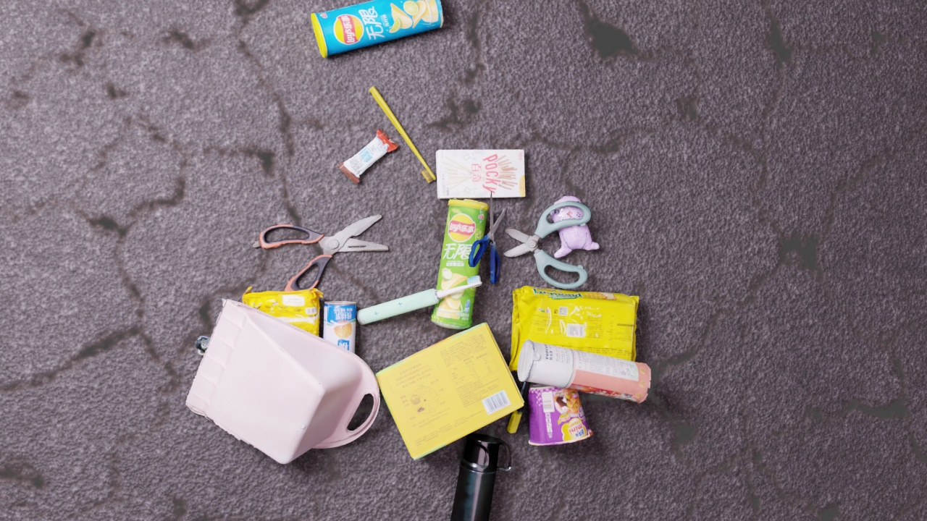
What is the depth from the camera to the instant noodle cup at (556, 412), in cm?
116.8
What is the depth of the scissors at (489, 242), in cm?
114.3
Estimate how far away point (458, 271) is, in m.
1.107
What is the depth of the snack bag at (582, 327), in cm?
118.9
